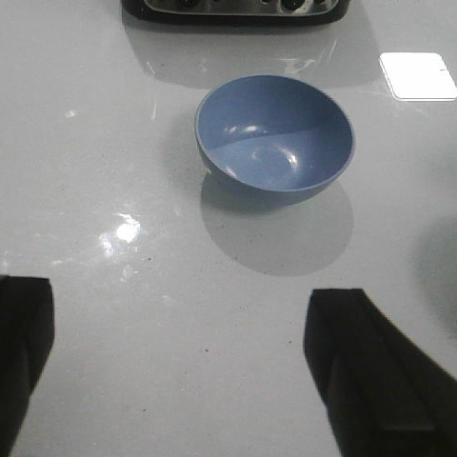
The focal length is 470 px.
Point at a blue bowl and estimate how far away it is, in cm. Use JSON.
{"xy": [276, 140], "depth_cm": 45.4}
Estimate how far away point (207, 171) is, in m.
0.439
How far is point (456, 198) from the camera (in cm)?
43.4
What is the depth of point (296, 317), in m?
0.361
